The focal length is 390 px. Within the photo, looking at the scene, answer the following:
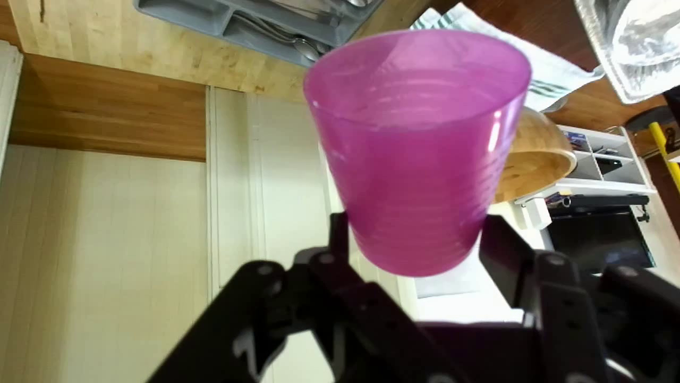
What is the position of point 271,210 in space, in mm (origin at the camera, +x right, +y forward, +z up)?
(-374, 2026, -91)

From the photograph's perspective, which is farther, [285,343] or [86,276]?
[86,276]

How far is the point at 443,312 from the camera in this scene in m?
2.236

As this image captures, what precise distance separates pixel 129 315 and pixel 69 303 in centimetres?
31.6

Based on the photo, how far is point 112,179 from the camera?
259.3 centimetres

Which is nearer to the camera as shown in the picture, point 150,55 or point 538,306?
point 538,306

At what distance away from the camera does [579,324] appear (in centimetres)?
8.7

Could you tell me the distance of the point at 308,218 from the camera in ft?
6.848

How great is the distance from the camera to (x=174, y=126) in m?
2.562

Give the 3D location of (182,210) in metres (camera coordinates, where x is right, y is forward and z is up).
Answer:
(-1.119, 2.717, -0.122)

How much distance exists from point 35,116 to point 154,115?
0.638 meters

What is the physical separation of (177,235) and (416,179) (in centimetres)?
277.5

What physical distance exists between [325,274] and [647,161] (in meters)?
4.304

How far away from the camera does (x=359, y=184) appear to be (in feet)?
0.424

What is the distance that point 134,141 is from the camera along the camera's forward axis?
2652 millimetres

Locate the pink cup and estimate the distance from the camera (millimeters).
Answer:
(419, 175), 116 millimeters

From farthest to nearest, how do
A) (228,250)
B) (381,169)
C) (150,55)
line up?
(228,250) → (150,55) → (381,169)

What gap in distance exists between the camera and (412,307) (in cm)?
88.4
